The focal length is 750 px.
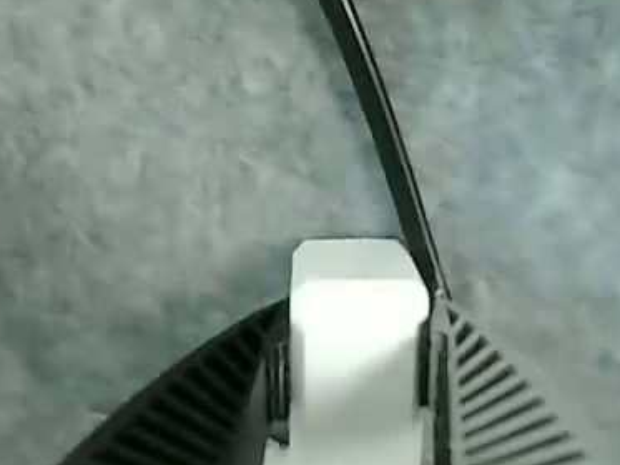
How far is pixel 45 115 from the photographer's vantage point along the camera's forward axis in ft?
0.43

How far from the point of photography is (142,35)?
12.1 cm

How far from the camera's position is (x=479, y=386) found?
0.10 m

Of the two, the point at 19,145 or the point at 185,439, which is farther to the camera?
the point at 19,145

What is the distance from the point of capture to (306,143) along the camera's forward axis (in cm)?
12.1

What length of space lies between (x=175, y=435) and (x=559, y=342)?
0.06 meters

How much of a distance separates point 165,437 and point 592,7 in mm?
82

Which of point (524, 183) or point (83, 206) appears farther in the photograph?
point (83, 206)

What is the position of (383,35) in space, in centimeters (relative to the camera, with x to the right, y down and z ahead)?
(1.1, -3.0, 11.2)

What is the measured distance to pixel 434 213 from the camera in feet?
0.39

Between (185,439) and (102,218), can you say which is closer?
(185,439)

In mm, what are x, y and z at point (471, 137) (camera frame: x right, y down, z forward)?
(25, -15, 114)

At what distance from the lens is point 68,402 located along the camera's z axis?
149 millimetres

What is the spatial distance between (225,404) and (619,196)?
0.07m

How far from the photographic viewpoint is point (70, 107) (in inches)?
5.06

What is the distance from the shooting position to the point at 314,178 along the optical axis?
4.81 inches

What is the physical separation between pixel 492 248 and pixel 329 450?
43 mm

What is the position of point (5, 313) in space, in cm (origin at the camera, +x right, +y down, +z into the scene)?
(-5.8, 1.5, 14.6)

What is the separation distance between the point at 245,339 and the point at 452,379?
34 millimetres

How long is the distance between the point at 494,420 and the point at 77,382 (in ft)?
0.28

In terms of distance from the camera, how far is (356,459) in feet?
0.41
